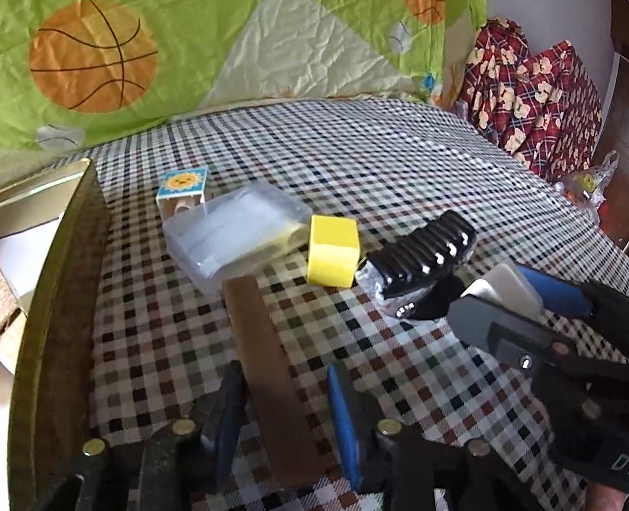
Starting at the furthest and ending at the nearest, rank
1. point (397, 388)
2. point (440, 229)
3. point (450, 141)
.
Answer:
point (450, 141)
point (440, 229)
point (397, 388)

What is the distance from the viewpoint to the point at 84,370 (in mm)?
104

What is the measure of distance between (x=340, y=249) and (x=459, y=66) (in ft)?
2.425

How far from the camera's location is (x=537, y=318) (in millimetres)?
116

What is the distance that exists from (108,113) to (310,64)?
29.1cm

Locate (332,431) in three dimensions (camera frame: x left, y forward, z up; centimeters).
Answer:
(-0.9, 10.8, -7.1)

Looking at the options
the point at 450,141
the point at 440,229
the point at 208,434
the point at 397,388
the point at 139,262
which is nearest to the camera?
the point at 208,434

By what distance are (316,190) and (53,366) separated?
216mm

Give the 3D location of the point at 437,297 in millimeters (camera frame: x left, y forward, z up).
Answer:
(-64, 146, -20)

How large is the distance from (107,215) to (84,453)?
0.191 metres

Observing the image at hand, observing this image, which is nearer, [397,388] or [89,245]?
[397,388]

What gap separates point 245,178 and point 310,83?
27.0cm

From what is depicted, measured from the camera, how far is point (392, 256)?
13.3cm

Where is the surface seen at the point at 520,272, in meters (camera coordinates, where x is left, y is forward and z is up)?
(-0.111, 0.135, -0.005)

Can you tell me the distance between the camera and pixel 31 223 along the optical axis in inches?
6.81

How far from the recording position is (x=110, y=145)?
1.007ft

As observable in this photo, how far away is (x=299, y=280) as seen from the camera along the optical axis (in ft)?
0.553

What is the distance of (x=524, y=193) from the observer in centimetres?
32.4

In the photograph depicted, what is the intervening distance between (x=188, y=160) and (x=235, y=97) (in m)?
0.164

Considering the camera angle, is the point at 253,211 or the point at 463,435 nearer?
the point at 463,435

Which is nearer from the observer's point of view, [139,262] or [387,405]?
[387,405]

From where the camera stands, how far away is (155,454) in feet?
0.176

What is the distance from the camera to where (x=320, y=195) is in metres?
0.239
